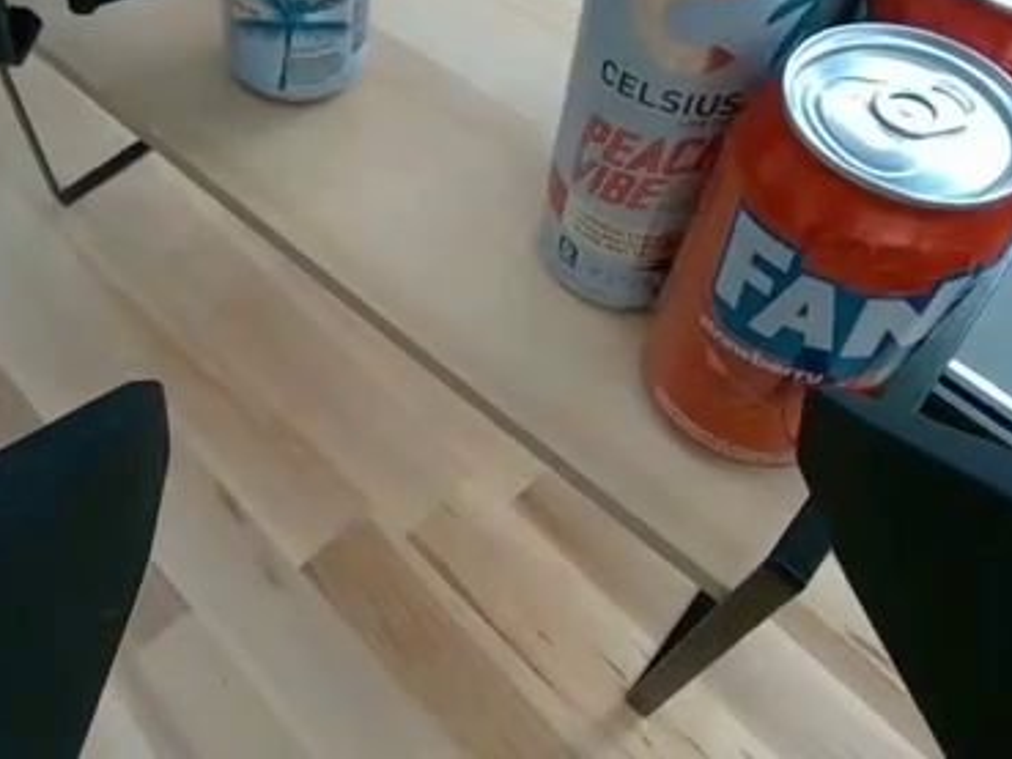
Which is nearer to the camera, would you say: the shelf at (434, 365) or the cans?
I'd say the cans.
